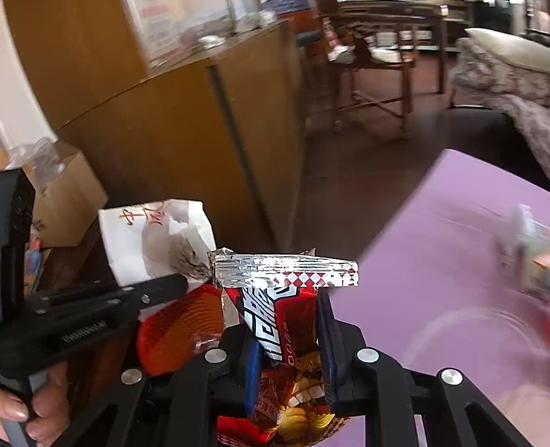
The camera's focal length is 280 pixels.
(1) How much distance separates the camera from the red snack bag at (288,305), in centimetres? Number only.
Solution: 9.9
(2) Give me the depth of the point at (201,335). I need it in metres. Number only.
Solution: 0.586
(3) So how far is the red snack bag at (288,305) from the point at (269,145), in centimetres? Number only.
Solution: 71.5
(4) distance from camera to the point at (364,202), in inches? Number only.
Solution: 42.8
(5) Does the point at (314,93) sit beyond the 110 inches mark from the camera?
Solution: No.
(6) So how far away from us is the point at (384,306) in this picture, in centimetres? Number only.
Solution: 24.9
